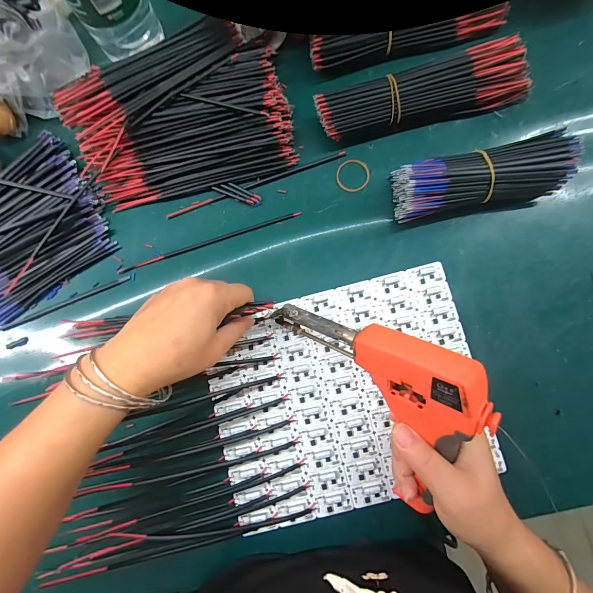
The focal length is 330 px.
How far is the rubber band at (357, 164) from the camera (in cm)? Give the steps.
Edge pixels: (335, 175), (370, 175)
Physical size ≈ 3.6 cm
Size in pixels = 370 − 335 = 35 px
Distance from the camera = focal length × physical size / size in pixels = 330 × 3.6 / 35 = 33.9 cm
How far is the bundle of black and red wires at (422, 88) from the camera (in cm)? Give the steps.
Edge pixels: (322, 127), (528, 65)
Physical size ≈ 20.6 cm
Size in pixels = √((528 − 322)² + (127 − 65)²) = 215 px
Distance from the camera = focal length × physical size / size in pixels = 330 × 20.6 / 215 = 31.6 cm
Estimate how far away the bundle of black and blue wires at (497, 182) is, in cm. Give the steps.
Edge pixels: (392, 199), (580, 156)
Physical size ≈ 17.6 cm
Size in pixels = √((580 − 392)² + (199 − 156)²) = 193 px
Distance from the camera = focal length × physical size / size in pixels = 330 × 17.6 / 193 = 30.1 cm
